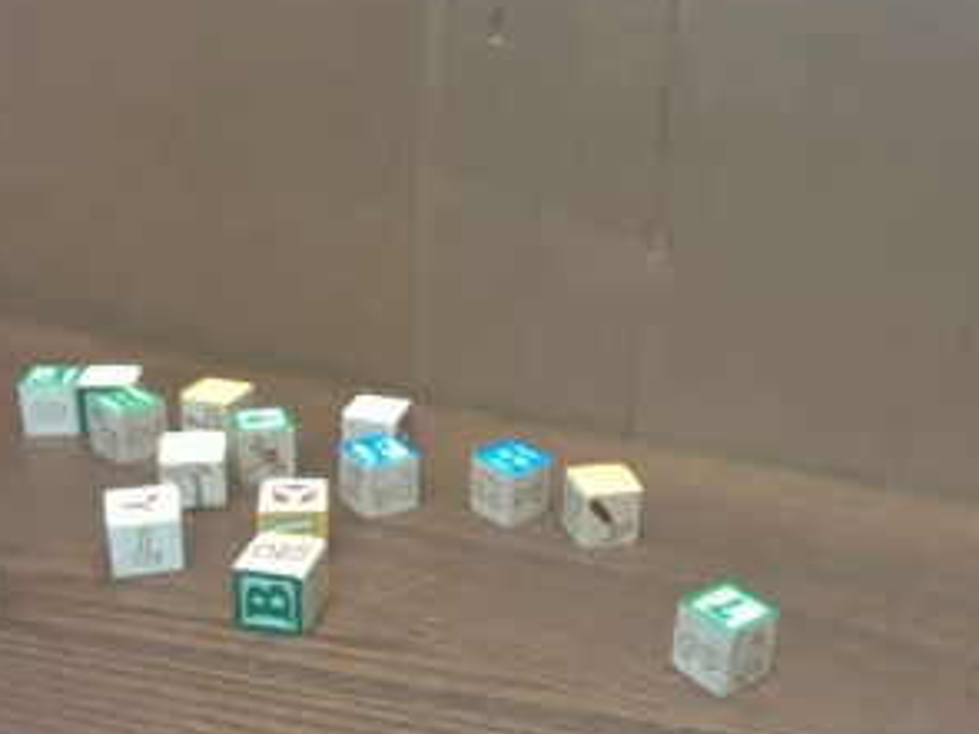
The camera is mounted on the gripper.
Q1. To crop away whatever lies beyond the wooden cube at 283,569, on the side opposite the teal-faced cube at 512,469, which edge of the image would you trim, left or right?
A1. left

Q2. To put the teal-faced cube at 512,469 on the opposite side of the wooden cube at 283,569 in the camera's view, should it be moved right or left?
A2. left

